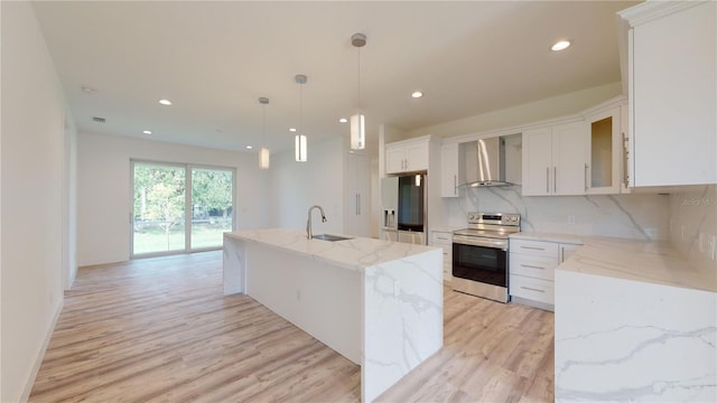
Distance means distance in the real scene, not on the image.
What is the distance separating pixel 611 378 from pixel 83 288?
6.08m

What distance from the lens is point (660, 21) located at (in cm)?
135

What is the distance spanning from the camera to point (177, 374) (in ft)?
6.70

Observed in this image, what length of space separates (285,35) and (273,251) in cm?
224

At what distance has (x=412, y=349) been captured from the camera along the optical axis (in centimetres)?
208

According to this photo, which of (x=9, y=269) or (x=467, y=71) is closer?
(x=9, y=269)

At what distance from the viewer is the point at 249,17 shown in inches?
79.0

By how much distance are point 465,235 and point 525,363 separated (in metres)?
1.73

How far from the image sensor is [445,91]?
3.34m

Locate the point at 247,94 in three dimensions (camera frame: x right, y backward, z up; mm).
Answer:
(-1419, -3463, 1362)

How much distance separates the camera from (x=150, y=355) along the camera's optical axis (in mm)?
2297

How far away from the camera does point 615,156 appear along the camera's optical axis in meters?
2.77

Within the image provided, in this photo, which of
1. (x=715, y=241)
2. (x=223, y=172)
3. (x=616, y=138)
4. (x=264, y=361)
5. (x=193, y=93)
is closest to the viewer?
(x=715, y=241)

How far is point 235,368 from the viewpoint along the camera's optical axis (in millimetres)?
2109

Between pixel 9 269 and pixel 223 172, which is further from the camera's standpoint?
pixel 223 172

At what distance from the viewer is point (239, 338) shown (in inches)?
101

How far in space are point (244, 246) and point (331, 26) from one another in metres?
3.07

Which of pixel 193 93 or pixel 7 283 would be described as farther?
pixel 193 93

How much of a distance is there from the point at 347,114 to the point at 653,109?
135 inches

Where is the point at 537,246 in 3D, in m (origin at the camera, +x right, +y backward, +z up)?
(2.09, -3.19, -0.53)

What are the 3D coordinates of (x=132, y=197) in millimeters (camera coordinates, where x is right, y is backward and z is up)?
(-5016, -6043, 87)

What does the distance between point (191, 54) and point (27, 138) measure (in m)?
1.35

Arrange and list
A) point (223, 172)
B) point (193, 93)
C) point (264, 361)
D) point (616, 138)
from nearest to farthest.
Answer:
point (264, 361) → point (616, 138) → point (193, 93) → point (223, 172)
